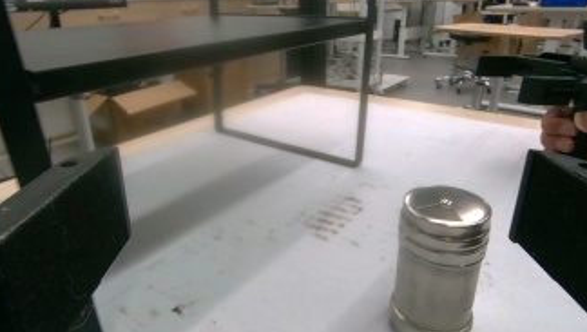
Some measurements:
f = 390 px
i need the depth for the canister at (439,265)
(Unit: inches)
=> ~7.3 in
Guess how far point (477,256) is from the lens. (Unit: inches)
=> ~7.3 in
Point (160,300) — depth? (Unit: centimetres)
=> ~24.3 cm
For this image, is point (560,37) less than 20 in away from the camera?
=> no
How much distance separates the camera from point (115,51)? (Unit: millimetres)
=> ~199 mm
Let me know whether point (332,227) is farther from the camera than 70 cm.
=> no
